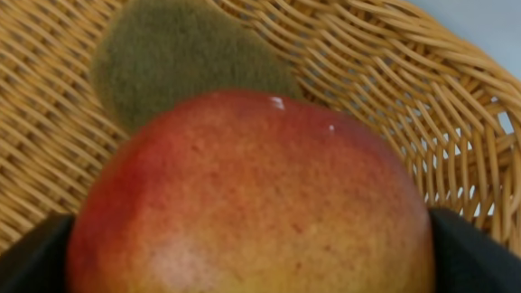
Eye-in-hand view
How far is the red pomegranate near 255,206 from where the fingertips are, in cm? Estimated at 3.4 centimeters.
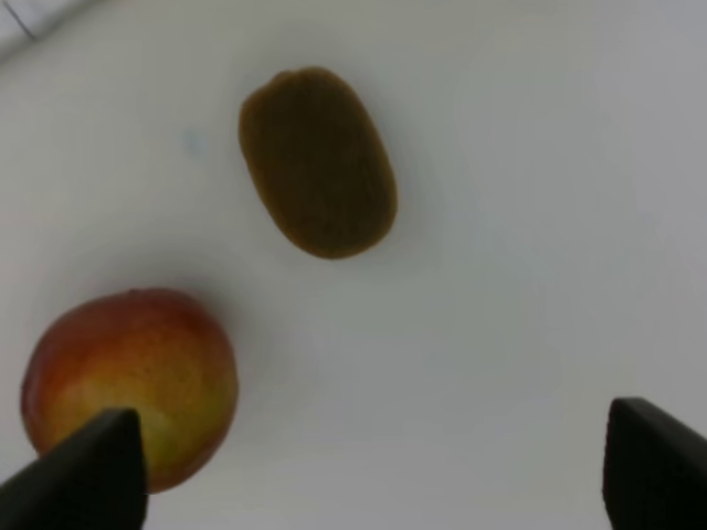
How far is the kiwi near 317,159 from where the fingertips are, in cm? Estimated at 16.0 centimeters.
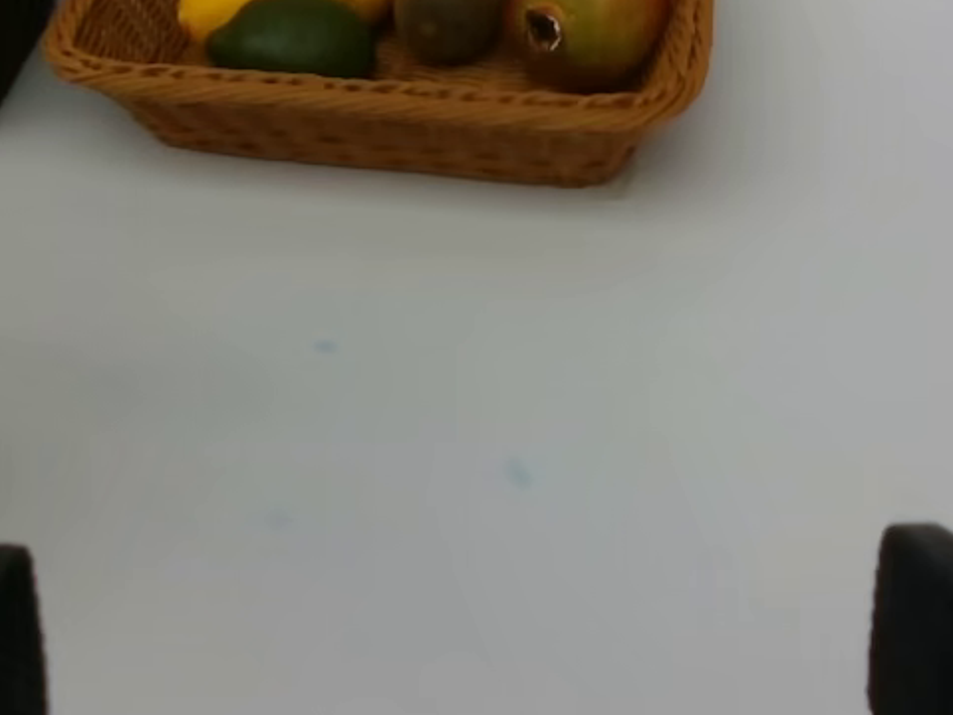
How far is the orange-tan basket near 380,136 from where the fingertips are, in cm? Estimated at 43.8 centimeters.
